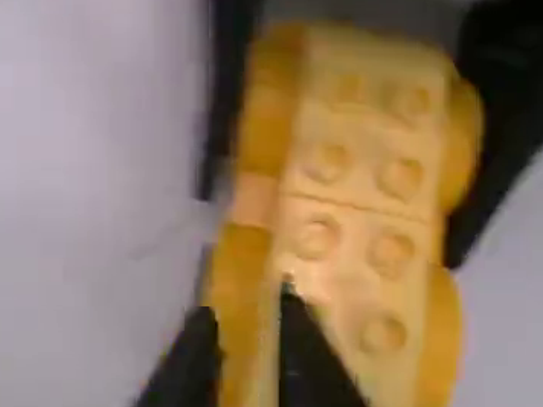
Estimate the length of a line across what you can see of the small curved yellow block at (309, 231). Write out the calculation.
Physical size ≈ 4.7 cm
Edge pixels: (227, 224), (441, 244)
Apparent size = √((441 − 227)² + (244 − 224)²) = 215 px
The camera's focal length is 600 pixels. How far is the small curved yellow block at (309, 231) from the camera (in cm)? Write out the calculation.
Distance from the camera = focal length × physical size / apparent size = 600 × 4.7 / 215 = 13.1 cm
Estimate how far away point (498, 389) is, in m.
0.152
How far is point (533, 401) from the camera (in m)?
0.151
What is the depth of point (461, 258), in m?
0.144
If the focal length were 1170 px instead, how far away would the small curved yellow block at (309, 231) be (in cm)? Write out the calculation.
Distance from the camera = focal length × physical size / apparent size = 1170 × 4.7 / 215 = 25.6 cm
